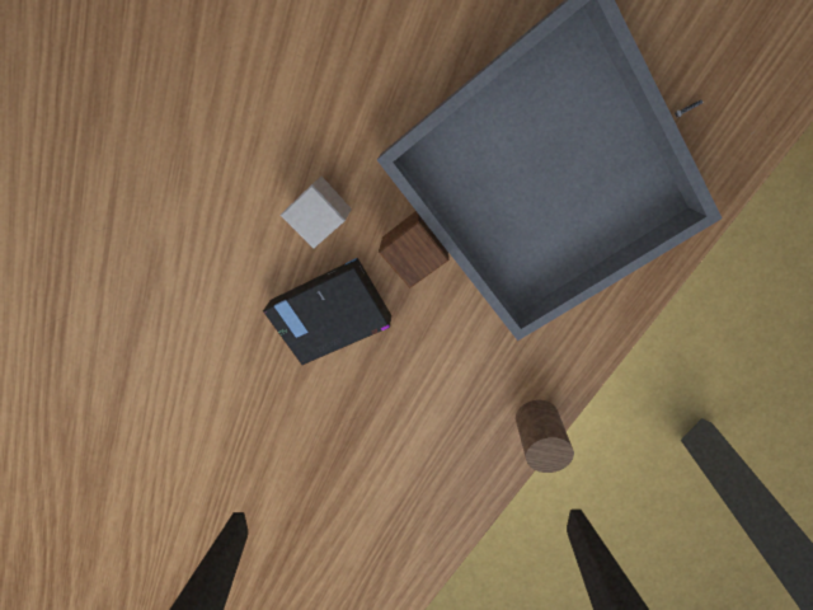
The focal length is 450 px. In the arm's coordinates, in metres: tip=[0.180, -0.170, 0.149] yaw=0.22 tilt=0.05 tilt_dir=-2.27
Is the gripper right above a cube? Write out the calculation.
Cube: pixel (413, 249)
Spot straight below the gripper: (418, 248)
Gap right in the image ~ -0.004 m
Gap up in the image ~ -0.001 m
Image right, in the arm's axes = (cos(yaw), sin(yaw)) = (cos(0.22), sin(0.22)) = (0.976, 0.218)
Image up, in the arm's axes = (-sin(yaw), cos(yaw)) = (-0.218, 0.976)
Move = gap right * image right + gap up * image up = -0.004 * (0.976, 0.218) + (-0.001) * (-0.218, 0.976) = (-0.004, -0.002) m
Goal = tip + move = (0.180, -0.170) + (-0.004, -0.002) = (0.176, -0.172) m
Length of the move = sqrt((-0.004)**2 + (-0.002)**2) = 0.004 m
Lined up (within 0.02 m)? 0.004 < 0.02, so yes
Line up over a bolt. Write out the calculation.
Bolt: pixel (687, 108)
Spot straight below the gripper: (418, 248)
Gap right in the image ~ 0.179 m
Gap up in the image ~ 0.087 m
Image right, in the arm's axes = (cos(yaw), sin(yaw)) = (cos(0.22), sin(0.22)) = (0.976, 0.218)
Image up, in the arm's axes = (-sin(yaw), cos(yaw)) = (-0.218, 0.976)
Move = gap right * image right + gap up * image up = 0.179 * (0.976, 0.218) + 0.087 * (-0.218, 0.976) = (0.156, 0.124) m
Goal = tip + move = (0.180, -0.170) + (0.156, 0.124) = (0.336, -0.046) m
Length of the move = sqrt(0.156**2 + 0.124**2) = 0.199 m
Lined up already (within 0.02 m)? 0.199 >= 0.02, so no
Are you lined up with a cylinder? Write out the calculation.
Cylinder: pixel (544, 436)
Spot straight below the gripper: (418, 248)
Gap right in the image ~ 0.105 m
Gap up in the image ~ -0.161 m
Image right, in the arm's axes = (cos(yaw), sin(yaw)) = (cos(0.22), sin(0.22)) = (0.976, 0.218)
Image up, in the arm's axes = (-sin(yaw), cos(yaw)) = (-0.218, 0.976)
Move = gap right * image right + gap up * image up = 0.105 * (0.976, 0.218) + (-0.161) * (-0.218, 0.976) = (0.138, -0.134) m
Goal = tip + move = (0.180, -0.170) + (0.138, -0.134) = (0.318, -0.304) m
Length of the move = sqrt(0.138**2 + (-0.134)**2) = 0.192 m
Lined up (within 0.02 m)? 0.192 >= 0.02, so no
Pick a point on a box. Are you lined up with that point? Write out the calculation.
Box: pixel (329, 313)
Spot straight below the gripper: (418, 248)
Gap right in the image ~ -0.071 m
Gap up in the image ~ -0.059 m
Image right, in the arm's axes = (cos(yaw), sin(yaw)) = (cos(0.22), sin(0.22)) = (0.976, 0.218)
Image up, in the arm's axes = (-sin(yaw), cos(yaw)) = (-0.218, 0.976)
Move = gap right * image right + gap up * image up = -0.071 * (0.976, 0.218) + (-0.059) * (-0.218, 0.976) = (-0.056, -0.073) m
Goal = tip + move = (0.180, -0.170) + (-0.056, -0.073) = (0.124, -0.243) m
Length of the move = sqrt((-0.056)**2 + (-0.073)**2) = 0.092 m
Lined up (within 0.02 m)? 0.092 >= 0.02, so no
